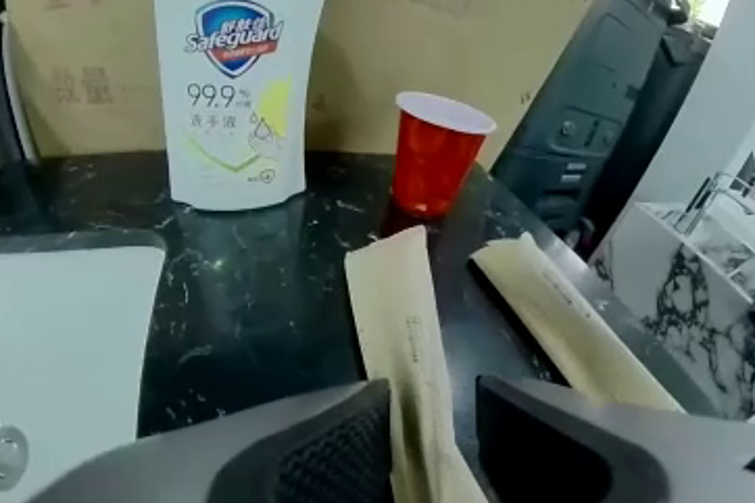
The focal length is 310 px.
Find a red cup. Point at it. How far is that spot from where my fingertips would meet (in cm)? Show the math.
Where the fingertips would meet: pixel (445, 374), depth ≈ 11.0 cm
Red cup: pixel (436, 149), depth ≈ 21.2 cm
Forward = object depth − fingertip depth = 21.2 − 11.0 = 10.2 cm
Right of the fingertips ≈ 0.1 cm
Down from the fingertips ≈ -10.9 cm
Total distance = √(forward² + right² + down²) = √(10.2² + 0.1² + (-10.9)²) = 14.9 cm
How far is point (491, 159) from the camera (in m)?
0.386
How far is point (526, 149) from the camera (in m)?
0.789
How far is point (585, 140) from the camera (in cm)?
84.5
